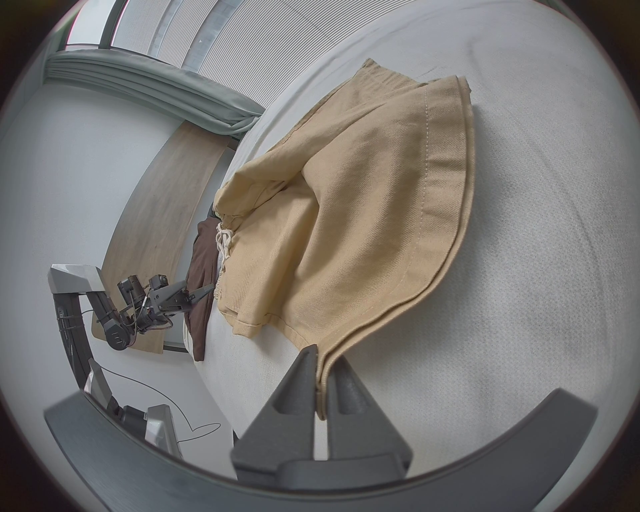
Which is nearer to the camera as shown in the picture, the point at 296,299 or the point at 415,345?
the point at 415,345

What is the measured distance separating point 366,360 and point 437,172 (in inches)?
4.54

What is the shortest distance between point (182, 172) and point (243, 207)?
1.010 meters

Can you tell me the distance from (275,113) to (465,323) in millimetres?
865

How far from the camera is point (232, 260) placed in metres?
0.273

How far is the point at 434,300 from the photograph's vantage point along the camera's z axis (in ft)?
0.266

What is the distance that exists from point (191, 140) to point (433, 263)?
145.9 cm

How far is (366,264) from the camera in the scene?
0.098 metres

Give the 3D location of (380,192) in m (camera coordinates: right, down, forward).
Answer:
(0.033, -0.034, 0.086)

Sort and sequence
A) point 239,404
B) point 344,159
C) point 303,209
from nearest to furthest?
point 344,159 < point 303,209 < point 239,404

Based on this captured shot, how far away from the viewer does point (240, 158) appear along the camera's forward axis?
2.423ft

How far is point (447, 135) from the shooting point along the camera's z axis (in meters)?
0.062

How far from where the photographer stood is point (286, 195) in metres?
0.205

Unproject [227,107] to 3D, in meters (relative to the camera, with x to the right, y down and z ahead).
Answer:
(-0.613, -0.993, 0.839)

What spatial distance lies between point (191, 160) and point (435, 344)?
1360 mm

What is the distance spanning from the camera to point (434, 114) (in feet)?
0.199

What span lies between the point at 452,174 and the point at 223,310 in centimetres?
31.3

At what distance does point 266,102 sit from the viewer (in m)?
0.930

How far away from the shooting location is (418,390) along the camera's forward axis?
70 mm

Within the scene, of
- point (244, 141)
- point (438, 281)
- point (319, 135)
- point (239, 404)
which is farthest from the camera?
point (244, 141)

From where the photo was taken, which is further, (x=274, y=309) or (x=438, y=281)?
(x=274, y=309)

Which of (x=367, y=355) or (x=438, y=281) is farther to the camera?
(x=367, y=355)

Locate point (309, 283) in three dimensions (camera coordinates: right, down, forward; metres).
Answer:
(-0.008, 0.021, 0.136)
